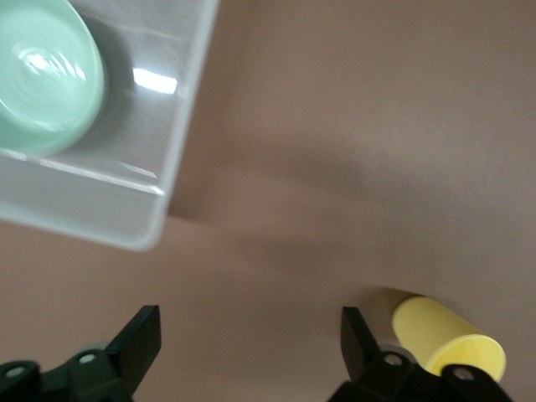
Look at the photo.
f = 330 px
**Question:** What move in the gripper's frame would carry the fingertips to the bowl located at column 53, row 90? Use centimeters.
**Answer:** 16.9 centimeters left, 14.7 centimeters up and 11.4 centimeters forward

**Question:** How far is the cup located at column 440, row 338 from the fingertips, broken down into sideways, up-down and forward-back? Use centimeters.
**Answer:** 16.5 centimeters right, 7.2 centimeters down and 12.5 centimeters forward

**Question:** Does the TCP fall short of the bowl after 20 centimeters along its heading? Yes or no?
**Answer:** no

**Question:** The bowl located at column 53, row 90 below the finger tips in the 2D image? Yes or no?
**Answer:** no

